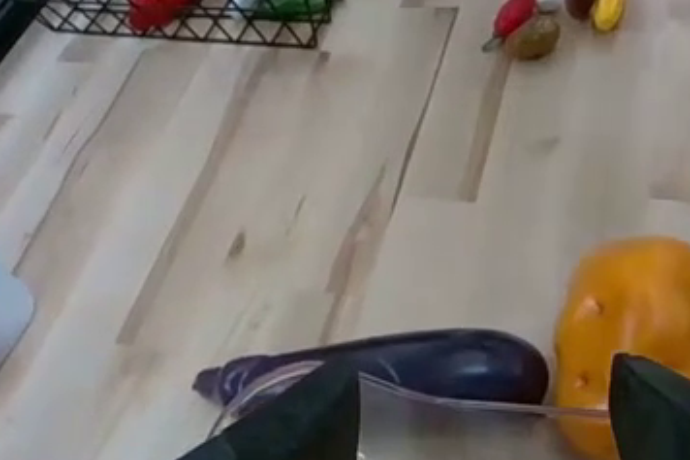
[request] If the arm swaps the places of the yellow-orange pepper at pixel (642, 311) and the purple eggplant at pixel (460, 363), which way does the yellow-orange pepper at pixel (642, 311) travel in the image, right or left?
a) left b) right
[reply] a) left
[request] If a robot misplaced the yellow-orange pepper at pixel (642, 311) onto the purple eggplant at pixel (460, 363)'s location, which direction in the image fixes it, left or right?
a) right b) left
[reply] a) right
